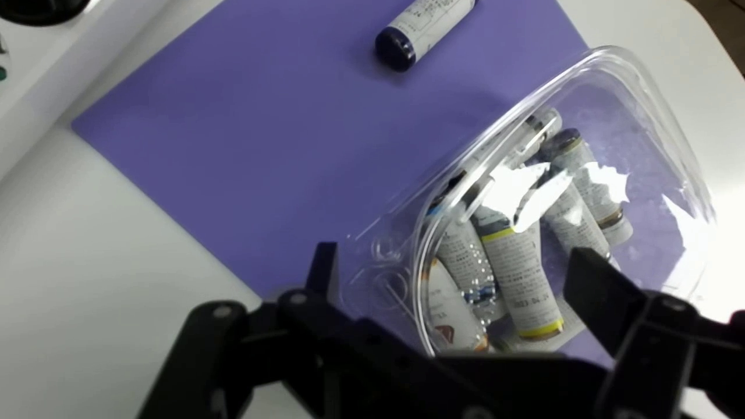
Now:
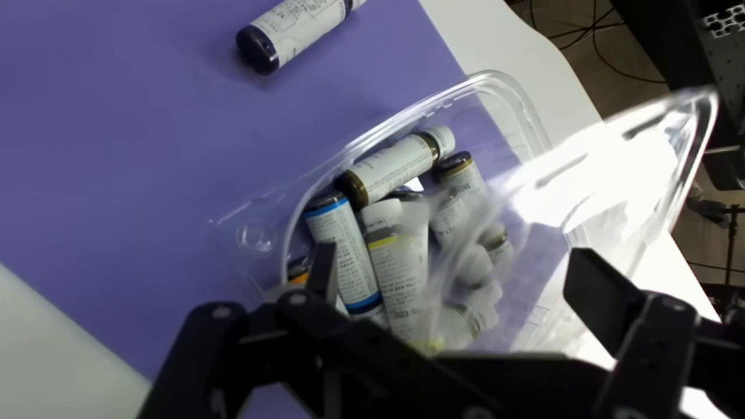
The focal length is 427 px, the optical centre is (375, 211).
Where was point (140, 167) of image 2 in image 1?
[303, 165]
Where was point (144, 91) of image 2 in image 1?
[302, 97]
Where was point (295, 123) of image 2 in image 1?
[427, 114]
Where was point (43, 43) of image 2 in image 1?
[225, 64]
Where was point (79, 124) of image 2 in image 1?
[255, 132]
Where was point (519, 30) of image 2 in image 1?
out of view
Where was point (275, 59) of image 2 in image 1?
[412, 56]
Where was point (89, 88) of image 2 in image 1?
[261, 99]
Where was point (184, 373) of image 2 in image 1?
on the gripper
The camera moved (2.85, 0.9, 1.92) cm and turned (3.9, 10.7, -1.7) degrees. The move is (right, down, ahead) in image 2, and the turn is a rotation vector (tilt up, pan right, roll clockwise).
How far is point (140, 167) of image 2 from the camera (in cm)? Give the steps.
Match in image 1: (303, 165)
Lens distortion: small
Corrected for the turn = (303, 165) rotated by (-3.9, -10.7, 1.7) degrees = (219, 189)
Disparity in x = 219 - 140 = 79 px
Pixels from centre = 219 - 375 = -156 px
Depth = (focal length * move right - pixels from centre * move ahead) / disparity = (427 * 2.85 - (-156) * 1.92) / 79 = (1216.95 - (-299.52)) / 79 = 1516.47 / 79 = 19.2 cm
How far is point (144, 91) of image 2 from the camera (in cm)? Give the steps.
Match in image 1: (302, 97)
Lens distortion: small
Corrected for the turn = (302, 97) rotated by (-3.9, -10.7, 1.7) degrees = (221, 119)
Disparity in x = 221 - 144 = 77 px
Pixels from centre = 221 - 375 = -154 px
Depth = (focal length * move right - pixels from centre * move ahead) / disparity = (427 * 2.85 - (-154) * 1.92) / 77 = (1216.95 - (-295.68)) / 77 = 1512.63 / 77 = 19.6 cm
